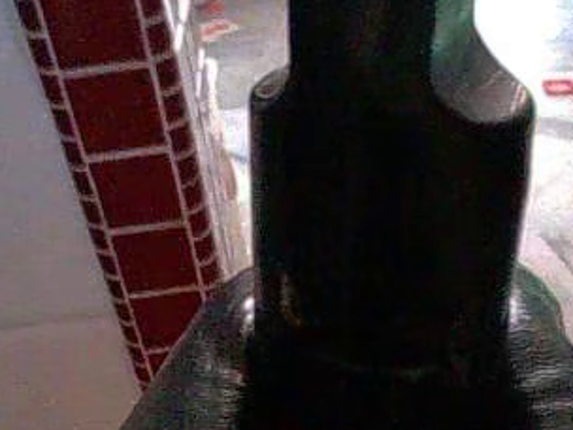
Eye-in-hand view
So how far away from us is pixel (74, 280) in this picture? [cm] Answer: about 46.4 centimeters
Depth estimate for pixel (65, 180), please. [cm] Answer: about 42.7 centimeters
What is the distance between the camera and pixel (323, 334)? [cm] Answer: about 6.4 centimeters
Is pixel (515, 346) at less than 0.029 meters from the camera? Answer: no
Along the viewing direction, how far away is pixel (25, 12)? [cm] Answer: about 37.7 centimeters
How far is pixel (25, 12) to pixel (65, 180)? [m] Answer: about 0.093 meters
